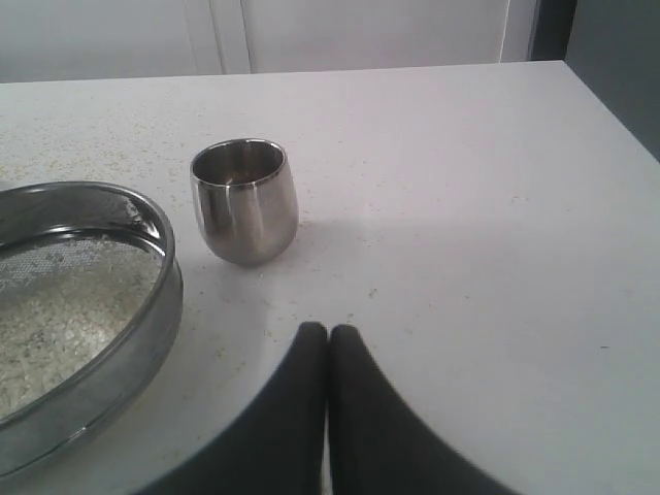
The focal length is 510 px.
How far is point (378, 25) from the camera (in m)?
0.884
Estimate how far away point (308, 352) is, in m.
0.100
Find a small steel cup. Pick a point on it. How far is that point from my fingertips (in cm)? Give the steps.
Where the fingertips would meet: pixel (326, 360), depth ≈ 12.0 cm
Small steel cup: pixel (244, 201), depth ≈ 35.1 cm
Ahead = object depth − fingertip depth = 35.1 − 12.0 = 23.1 cm
Right of the fingertips ≈ -5.7 cm
Down from the fingertips ≈ -4.8 cm
Total distance = √(ahead² + right² + down²) = √(23.1² + (-5.7)² + (-4.8)²) = 24.3 cm
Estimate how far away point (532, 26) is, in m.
0.886
